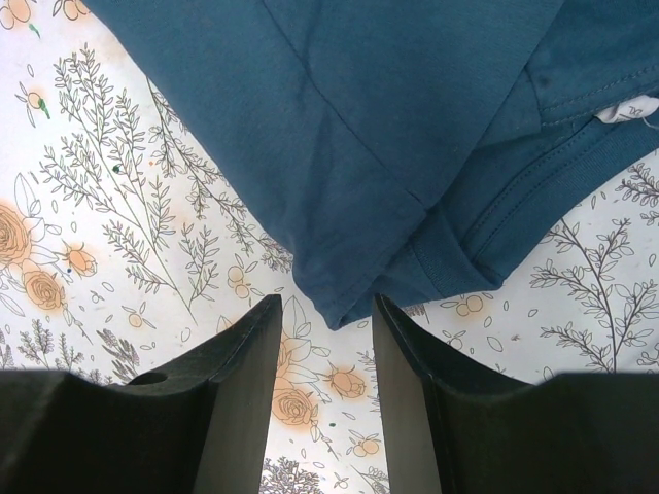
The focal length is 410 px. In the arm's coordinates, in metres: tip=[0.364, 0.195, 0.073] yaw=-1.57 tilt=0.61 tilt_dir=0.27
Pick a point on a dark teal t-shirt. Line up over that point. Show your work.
Dark teal t-shirt: at (406, 141)
Where the gripper would land: (344, 266)
Error right in the picture ≈ 0.025 m
Error up in the picture ≈ 0.058 m
Picture right, in the arm's axes = (cos(yaw), sin(yaw)) = (cos(-1.57), sin(-1.57)) = (0.001, -1.000)
Picture up, in the arm's axes = (-sin(yaw), cos(yaw)) = (1.000, 0.001)
Move = error right × picture right + error up × picture up = 0.025 × (0.001, -1.000) + 0.058 × (1.000, 0.001) = (0.058, -0.025) m
New position = tip + move = (0.364, 0.195) + (0.058, -0.025) = (0.422, 0.170) m
Distance to move = √(0.058² + (-0.025)²) = 0.063 m
Lined up before moving (within 0.02 m)? 0.063 ≥ 0.02, so no
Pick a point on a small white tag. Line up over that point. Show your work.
Small white tag: at (642, 107)
Where the gripper would land: (344, 266)
Error right in the picture ≈ 0.111 m
Error up in the picture ≈ 0.071 m
Picture right, in the arm's axes = (cos(yaw), sin(yaw)) = (cos(-1.57), sin(-1.57)) = (0.001, -1.000)
Picture up, in the arm's axes = (-sin(yaw), cos(yaw)) = (1.000, 0.001)
Move = error right × picture right + error up × picture up = 0.111 × (0.001, -1.000) + 0.071 × (1.000, 0.001) = (0.071, -0.111) m
New position = tip + move = (0.364, 0.195) + (0.071, -0.111) = (0.435, 0.084) m
Distance to move = √(0.071² + (-0.111)²) = 0.132 m
Lined up before moving (within 0.02 m)? 0.132 ≥ 0.02, so no
